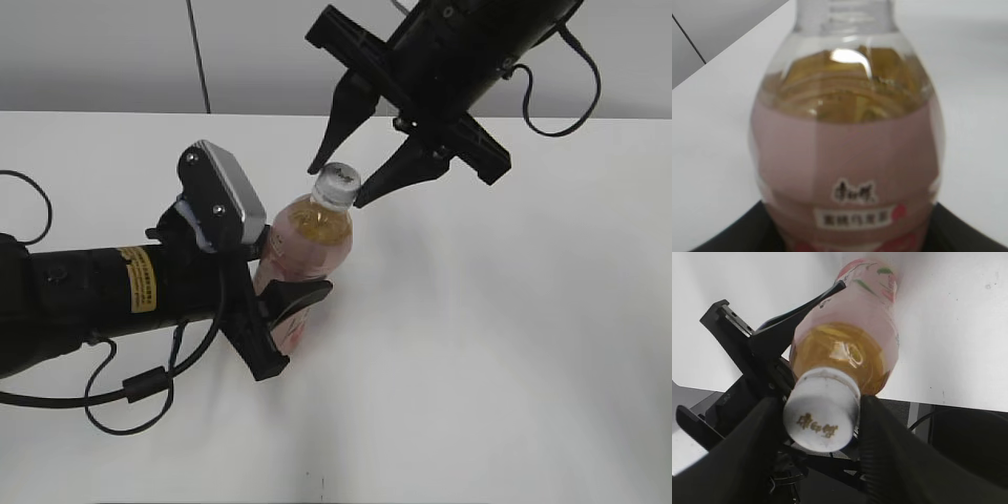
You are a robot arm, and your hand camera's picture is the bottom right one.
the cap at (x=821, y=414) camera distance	10.9 centimeters
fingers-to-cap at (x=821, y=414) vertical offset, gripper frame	up 0.9 centimeters
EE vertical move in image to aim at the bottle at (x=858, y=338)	up
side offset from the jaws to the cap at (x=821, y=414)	right 0.1 centimeters
